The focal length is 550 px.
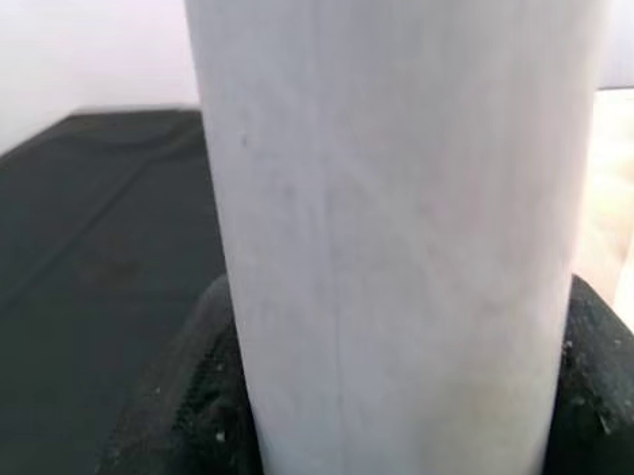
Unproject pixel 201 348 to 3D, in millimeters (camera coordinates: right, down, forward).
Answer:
(-14, 13, 67)

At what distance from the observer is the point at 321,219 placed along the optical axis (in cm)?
5.2

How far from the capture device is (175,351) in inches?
2.71

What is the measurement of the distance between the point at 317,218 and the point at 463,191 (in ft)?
0.047

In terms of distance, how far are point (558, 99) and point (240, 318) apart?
40mm

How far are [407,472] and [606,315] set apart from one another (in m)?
0.031

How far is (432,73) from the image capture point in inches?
1.96

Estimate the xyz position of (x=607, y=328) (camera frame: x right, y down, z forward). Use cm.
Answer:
(3.5, 1.1, 6.5)

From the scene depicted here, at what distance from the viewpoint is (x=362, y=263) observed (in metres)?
0.052

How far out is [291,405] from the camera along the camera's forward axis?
0.194 feet

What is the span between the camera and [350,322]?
0.053 meters

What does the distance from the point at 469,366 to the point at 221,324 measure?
0.031 m

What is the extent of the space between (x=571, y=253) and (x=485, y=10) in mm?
26

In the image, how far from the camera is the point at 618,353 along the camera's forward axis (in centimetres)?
6.2

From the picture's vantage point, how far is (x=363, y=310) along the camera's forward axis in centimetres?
5.3

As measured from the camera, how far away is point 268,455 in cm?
6.5

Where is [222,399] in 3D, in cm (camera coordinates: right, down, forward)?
(-1.1, 1.8, 6.3)
